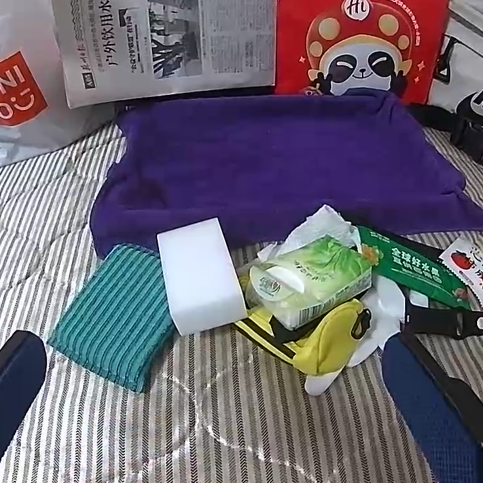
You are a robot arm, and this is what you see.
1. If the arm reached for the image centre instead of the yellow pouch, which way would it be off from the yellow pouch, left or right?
left
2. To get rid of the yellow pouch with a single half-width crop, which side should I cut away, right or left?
right
